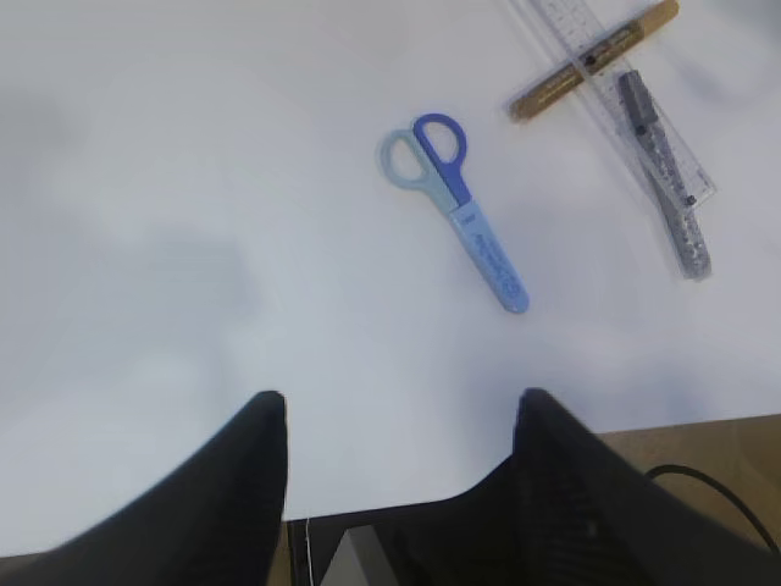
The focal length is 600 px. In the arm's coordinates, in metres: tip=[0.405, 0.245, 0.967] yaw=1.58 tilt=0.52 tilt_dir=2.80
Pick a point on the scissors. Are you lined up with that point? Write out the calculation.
Scissors: pixel (441, 180)
Spot straight below the gripper: (323, 378)
Offset right in the picture ~ 0.063 m
Offset up in the picture ~ 0.109 m
Picture right, in the arm's axes = (cos(yaw), sin(yaw)) = (cos(1.58), sin(1.58)) = (-0.009, 1.000)
Picture up, in the arm's axes = (-sin(yaw), cos(yaw)) = (-1.000, -0.009)
Move = offset right * picture right + offset up * picture up = 0.063 * (-0.009, 1.000) + 0.109 * (-1.000, -0.009) = (-0.110, 0.062) m
Target = tip + move = (0.405, 0.245) + (-0.110, 0.062) = (0.295, 0.307) m
Distance to move = sqrt((-0.110)**2 + 0.062**2) = 0.126 m
Lined up (within 0.02 m)? 0.126 >= 0.02, so no
